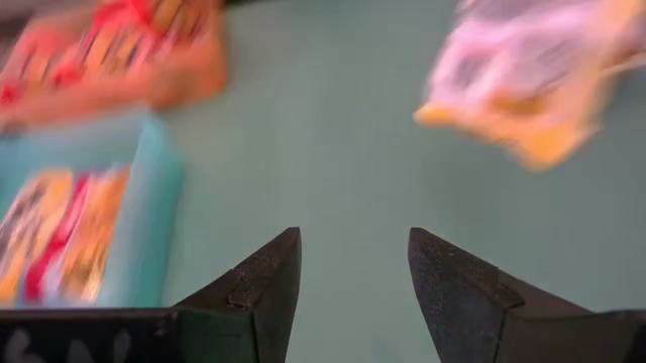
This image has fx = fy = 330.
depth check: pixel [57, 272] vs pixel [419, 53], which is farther pixel [419, 53]
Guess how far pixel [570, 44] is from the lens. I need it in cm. 12.8 cm
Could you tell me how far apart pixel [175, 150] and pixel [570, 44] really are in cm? 31.9 cm
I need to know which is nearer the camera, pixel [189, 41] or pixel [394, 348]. pixel [394, 348]
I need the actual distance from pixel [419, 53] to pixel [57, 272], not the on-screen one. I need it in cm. 38.1 cm
